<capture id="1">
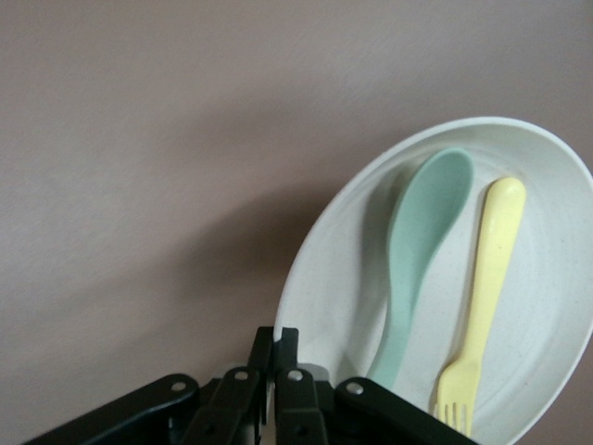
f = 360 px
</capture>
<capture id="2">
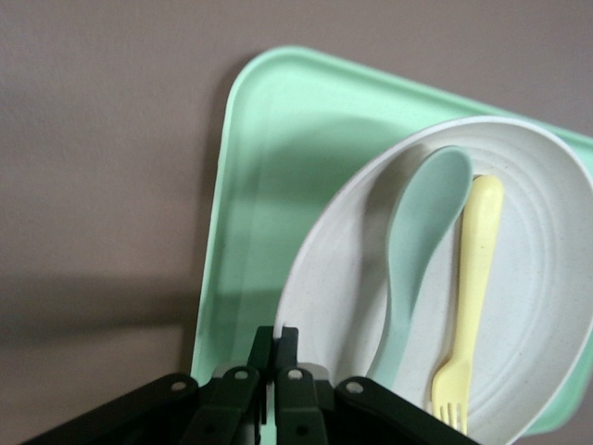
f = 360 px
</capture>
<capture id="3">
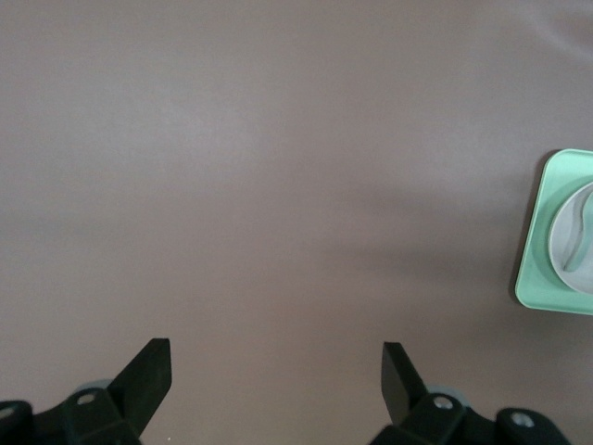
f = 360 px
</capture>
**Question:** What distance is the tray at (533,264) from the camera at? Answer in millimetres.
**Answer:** 592 mm

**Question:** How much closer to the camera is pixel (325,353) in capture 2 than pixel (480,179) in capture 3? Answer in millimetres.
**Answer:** 403 mm

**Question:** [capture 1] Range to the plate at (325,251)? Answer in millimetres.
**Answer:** 156 mm

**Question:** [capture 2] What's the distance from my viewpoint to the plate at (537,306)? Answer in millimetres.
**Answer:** 214 mm

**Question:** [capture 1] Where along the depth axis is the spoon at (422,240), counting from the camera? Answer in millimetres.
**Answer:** 160 mm

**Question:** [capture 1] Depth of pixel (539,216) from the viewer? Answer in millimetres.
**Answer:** 192 mm

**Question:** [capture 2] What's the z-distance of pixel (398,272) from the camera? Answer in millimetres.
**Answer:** 162 mm

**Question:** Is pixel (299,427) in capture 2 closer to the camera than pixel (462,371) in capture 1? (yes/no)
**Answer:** Yes

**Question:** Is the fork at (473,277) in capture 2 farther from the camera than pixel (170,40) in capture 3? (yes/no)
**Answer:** No

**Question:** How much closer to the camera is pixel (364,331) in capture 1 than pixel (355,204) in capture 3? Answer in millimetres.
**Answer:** 406 mm

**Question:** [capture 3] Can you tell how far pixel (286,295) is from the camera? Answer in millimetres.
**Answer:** 605 mm

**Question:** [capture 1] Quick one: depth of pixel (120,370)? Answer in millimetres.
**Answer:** 231 mm

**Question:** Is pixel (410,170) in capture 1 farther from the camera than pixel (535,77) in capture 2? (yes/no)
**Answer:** No

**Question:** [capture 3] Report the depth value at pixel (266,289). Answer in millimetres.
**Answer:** 603 mm

